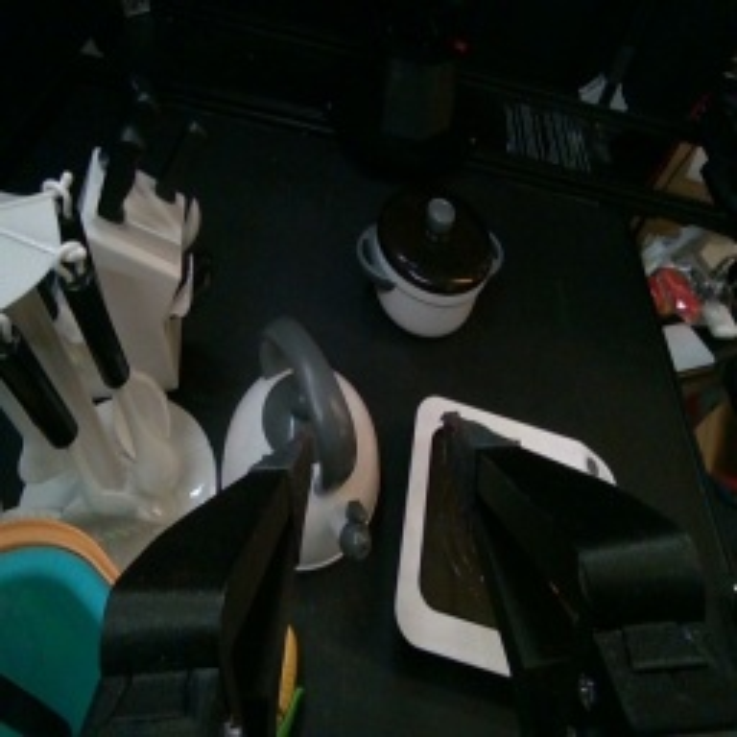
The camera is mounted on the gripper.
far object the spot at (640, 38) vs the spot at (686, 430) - the spot at (640, 38)
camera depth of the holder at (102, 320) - 22.1 centimeters
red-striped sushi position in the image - not in the image
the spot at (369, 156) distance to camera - 59.5 centimeters
